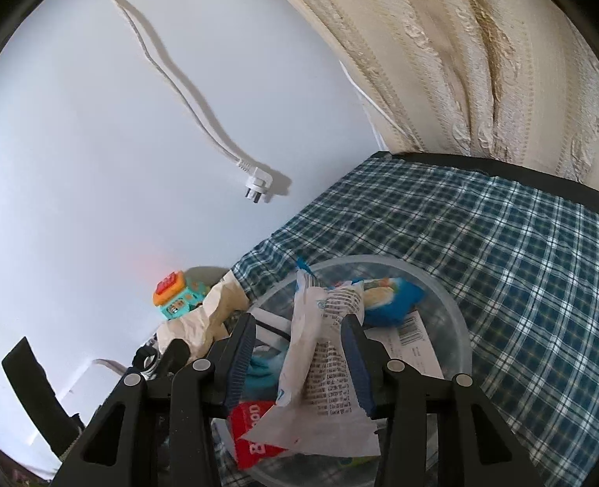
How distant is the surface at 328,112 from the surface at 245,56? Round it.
20cm

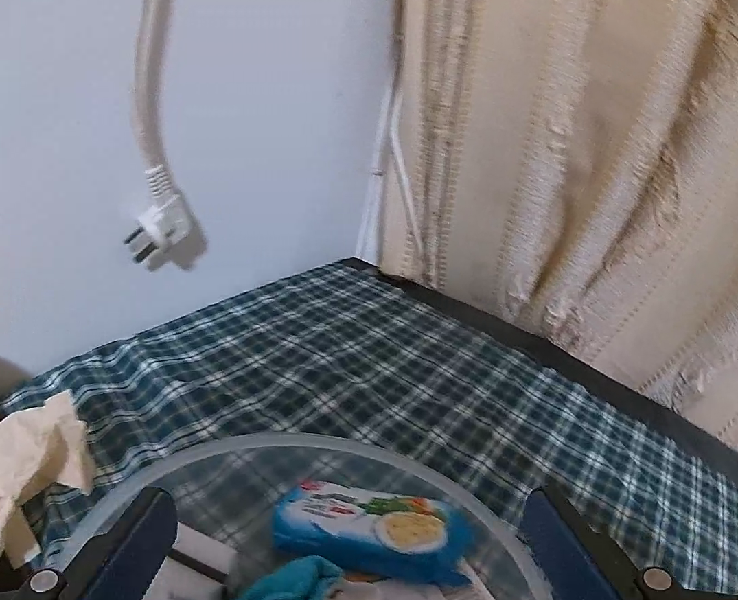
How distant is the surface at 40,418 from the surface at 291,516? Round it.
15cm

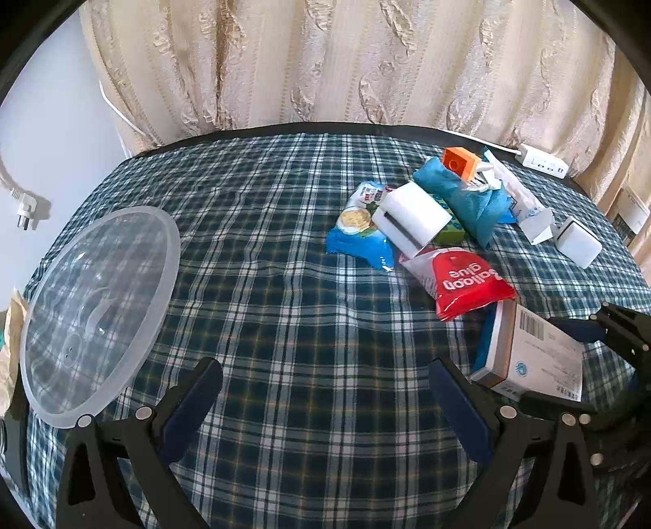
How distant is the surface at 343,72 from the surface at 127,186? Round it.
41cm

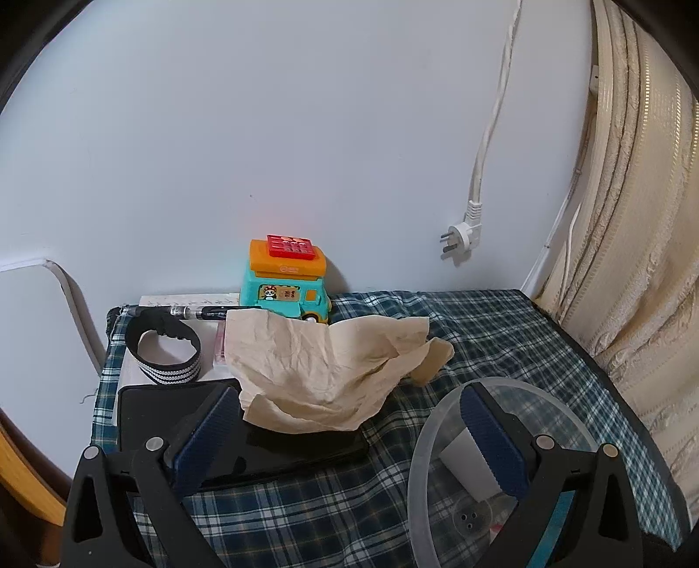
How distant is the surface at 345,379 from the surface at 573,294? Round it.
47cm

